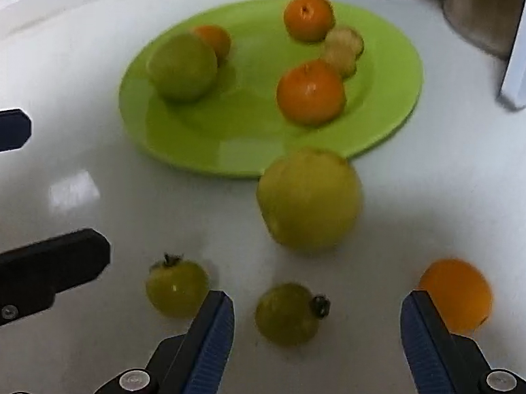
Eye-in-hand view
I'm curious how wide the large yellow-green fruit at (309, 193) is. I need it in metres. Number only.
0.05
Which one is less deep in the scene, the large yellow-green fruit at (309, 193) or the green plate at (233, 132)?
large yellow-green fruit
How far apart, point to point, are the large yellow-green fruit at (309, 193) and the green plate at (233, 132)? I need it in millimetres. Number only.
104
